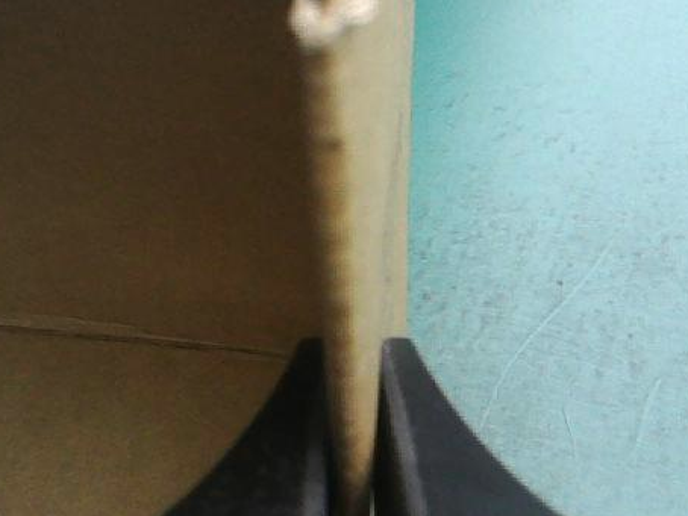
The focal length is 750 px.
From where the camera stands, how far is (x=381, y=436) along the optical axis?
0.311 feet

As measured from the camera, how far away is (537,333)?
28.2 centimetres

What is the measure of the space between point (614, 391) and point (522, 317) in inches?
1.59

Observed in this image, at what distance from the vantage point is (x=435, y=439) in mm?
89

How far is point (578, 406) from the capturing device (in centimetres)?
26.6

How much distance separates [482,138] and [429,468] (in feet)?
0.88

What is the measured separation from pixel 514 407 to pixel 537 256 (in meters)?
0.06

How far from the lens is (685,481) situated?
25.0 centimetres

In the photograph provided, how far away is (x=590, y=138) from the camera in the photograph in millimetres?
331

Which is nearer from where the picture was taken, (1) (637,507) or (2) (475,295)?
(1) (637,507)

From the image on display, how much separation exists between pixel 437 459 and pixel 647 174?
0.878ft

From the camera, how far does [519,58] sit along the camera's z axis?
0.36 meters

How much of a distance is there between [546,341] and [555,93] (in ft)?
0.43

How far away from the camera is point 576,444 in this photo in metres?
0.26

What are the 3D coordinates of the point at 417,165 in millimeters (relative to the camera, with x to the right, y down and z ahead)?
(33, -41, 329)

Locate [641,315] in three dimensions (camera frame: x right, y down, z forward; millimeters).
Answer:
(111, 21, 283)

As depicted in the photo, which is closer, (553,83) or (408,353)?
(408,353)

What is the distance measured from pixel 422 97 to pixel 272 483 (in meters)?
0.29

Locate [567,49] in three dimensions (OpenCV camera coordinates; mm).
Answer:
(110, -103, 362)

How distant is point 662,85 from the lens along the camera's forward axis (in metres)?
0.34

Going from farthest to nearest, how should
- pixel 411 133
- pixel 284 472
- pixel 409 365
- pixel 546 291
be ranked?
1. pixel 411 133
2. pixel 546 291
3. pixel 409 365
4. pixel 284 472

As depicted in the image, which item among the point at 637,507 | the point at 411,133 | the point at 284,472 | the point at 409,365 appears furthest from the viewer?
the point at 411,133

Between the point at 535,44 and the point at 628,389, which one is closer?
the point at 628,389
